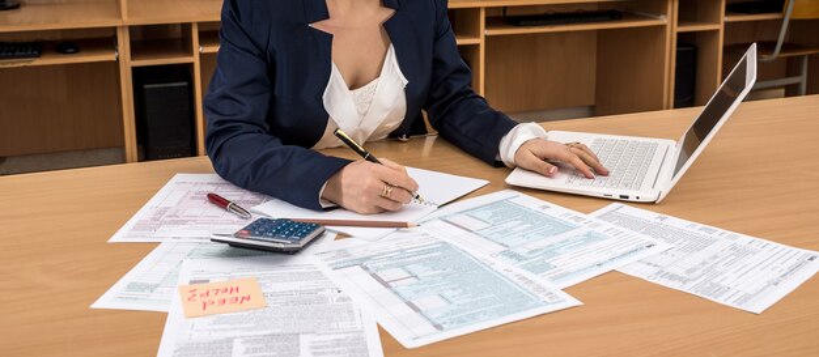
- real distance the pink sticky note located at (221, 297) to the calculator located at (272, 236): 0.14 m.
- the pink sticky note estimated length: 0.08 m.
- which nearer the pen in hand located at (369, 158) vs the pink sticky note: The pink sticky note.
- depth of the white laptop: 2.01 m.
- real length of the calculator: 0.13 m.
